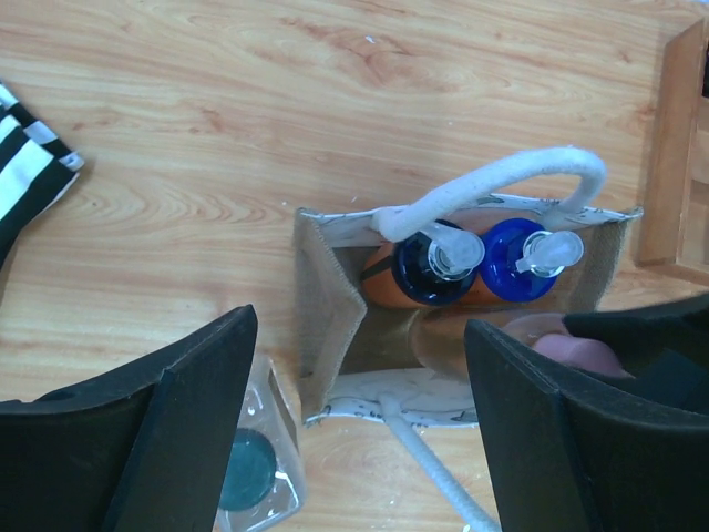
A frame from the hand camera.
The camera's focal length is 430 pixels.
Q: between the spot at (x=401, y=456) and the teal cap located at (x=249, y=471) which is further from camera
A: the spot at (x=401, y=456)
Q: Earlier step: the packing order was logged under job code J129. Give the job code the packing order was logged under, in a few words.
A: Job code J129
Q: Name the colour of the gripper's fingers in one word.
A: Black
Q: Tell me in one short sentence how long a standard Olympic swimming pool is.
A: A standard Olympic swimming pool is 50 metres long.
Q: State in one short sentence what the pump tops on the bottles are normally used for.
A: They are used to dispense liquid from the bottles.
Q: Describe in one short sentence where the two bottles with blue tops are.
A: The two bottles are next to each other inside an open bag with white rope handles.
